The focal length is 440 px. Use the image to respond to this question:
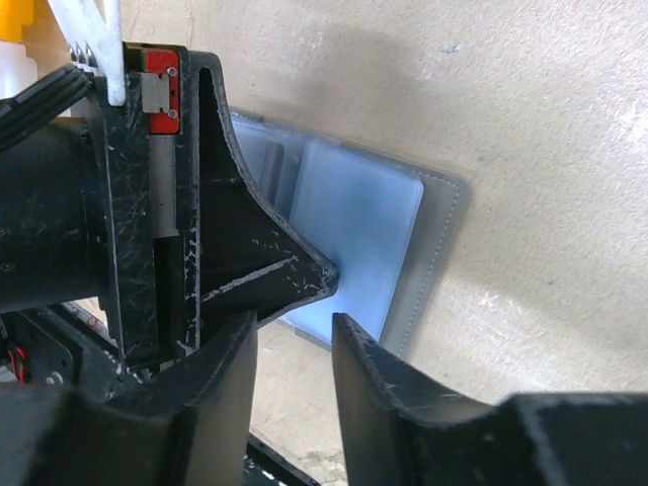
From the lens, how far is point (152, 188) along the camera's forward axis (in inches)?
4.54

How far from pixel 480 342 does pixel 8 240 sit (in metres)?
0.180

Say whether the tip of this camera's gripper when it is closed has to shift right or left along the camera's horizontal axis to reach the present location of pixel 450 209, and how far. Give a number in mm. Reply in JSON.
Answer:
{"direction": "right", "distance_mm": 64}

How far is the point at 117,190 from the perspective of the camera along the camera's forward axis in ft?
0.351

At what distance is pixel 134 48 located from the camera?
104mm

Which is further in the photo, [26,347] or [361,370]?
[26,347]

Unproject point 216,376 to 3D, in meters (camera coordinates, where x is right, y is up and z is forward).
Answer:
(-0.022, -0.026, 0.086)

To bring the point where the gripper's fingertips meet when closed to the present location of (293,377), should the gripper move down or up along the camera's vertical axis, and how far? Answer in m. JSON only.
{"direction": "down", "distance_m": 0.048}

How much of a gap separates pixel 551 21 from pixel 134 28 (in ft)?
0.671

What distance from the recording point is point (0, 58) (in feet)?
0.774

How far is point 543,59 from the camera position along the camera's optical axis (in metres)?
0.163

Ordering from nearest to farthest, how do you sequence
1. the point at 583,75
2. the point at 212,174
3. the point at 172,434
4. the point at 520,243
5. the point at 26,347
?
the point at 172,434, the point at 212,174, the point at 583,75, the point at 520,243, the point at 26,347

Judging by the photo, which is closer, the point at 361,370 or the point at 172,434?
the point at 172,434

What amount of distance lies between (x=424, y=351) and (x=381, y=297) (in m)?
0.034

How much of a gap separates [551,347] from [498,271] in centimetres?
3.8

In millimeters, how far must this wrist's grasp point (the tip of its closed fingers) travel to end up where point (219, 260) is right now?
36

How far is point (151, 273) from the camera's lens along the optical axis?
0.120 m

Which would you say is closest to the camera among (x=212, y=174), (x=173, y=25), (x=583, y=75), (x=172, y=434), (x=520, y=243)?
(x=172, y=434)

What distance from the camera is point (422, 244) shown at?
19.7 centimetres

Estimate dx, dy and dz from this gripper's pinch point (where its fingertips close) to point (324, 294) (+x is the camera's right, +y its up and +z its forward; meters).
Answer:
(0.011, 0.005, 0.053)

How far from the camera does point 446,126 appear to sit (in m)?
0.182

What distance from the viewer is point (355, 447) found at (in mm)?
80

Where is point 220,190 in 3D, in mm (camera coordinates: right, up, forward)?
(-34, 17, 144)

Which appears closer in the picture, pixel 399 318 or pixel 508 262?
pixel 508 262

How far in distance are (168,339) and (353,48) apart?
141mm

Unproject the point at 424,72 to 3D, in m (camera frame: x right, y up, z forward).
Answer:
(0.040, 0.069, 0.181)

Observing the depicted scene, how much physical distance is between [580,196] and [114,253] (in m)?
0.162
